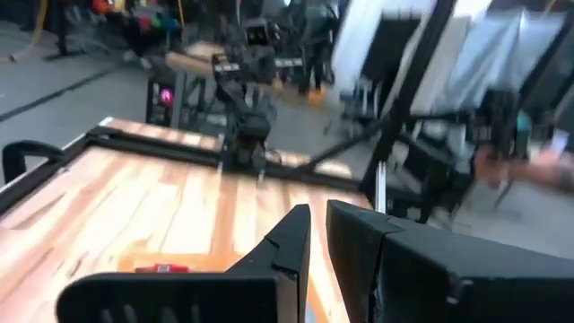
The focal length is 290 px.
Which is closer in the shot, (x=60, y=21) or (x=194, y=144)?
(x=194, y=144)

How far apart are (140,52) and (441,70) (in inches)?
128.10

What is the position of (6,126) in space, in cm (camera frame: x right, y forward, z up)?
(-184.4, 187.5, 24.9)

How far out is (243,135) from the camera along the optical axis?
0.726 meters

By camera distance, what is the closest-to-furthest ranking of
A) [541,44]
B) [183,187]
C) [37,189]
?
[37,189]
[183,187]
[541,44]

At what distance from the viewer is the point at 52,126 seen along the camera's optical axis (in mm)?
2027

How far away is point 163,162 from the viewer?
758 millimetres

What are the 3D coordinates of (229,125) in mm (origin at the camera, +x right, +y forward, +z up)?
(-156, 749, 101)

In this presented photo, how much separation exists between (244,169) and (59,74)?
312.7 cm

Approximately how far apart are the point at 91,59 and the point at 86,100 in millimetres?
1172

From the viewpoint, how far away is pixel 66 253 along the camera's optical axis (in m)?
0.439

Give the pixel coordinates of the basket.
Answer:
(179, 264)

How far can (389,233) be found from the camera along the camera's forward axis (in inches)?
2.67

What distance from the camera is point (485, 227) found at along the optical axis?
2.364 m

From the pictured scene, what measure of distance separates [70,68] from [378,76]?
11.278 feet

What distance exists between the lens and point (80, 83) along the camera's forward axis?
2795mm

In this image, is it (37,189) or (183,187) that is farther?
(183,187)

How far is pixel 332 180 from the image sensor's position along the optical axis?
88.0 cm
